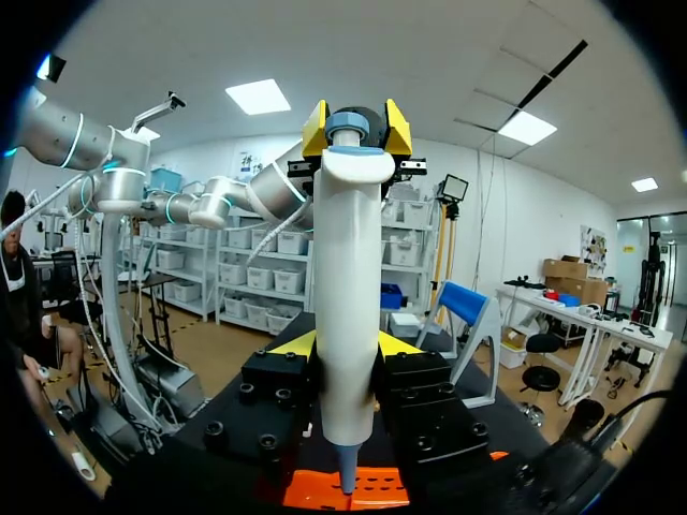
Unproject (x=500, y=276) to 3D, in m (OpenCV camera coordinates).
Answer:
(2.092, 0.347, 2.582)

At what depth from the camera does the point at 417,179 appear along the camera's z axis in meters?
2.67

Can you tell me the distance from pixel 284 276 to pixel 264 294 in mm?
313

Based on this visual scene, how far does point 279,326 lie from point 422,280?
5.506 ft

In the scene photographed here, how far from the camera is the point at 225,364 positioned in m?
1.58

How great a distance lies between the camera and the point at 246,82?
1624 millimetres

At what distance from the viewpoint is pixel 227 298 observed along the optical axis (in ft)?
7.92

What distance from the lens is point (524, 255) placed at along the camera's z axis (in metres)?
2.54

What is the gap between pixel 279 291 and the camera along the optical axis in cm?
232.7

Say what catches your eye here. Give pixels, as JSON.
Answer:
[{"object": "white pipette", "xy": [346, 278]}]

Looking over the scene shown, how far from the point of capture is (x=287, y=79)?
1.67 m

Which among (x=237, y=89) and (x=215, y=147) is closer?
(x=237, y=89)

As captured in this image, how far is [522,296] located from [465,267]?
900mm

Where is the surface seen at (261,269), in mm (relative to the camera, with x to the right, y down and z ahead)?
(-929, 203, 2307)

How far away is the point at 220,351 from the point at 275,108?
266.5 centimetres

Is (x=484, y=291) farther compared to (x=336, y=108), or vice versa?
(x=484, y=291)

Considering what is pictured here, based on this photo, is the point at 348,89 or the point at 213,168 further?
the point at 213,168

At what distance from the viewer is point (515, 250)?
100.75 inches
